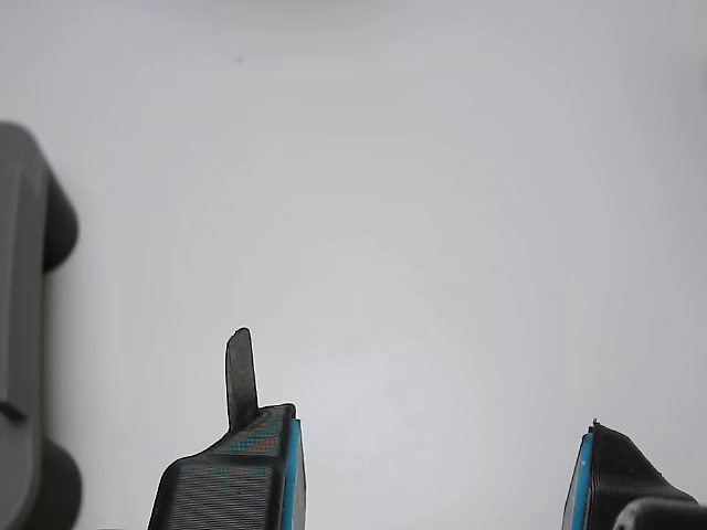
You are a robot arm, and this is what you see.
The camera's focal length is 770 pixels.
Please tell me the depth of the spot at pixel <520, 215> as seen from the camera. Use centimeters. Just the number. 32.4
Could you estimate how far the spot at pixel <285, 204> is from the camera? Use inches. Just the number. 12.8
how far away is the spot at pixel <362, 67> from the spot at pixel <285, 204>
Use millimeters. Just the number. 85
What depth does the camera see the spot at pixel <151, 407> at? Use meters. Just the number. 0.286
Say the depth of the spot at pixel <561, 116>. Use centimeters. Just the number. 34.8
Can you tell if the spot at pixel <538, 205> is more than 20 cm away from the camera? Yes.
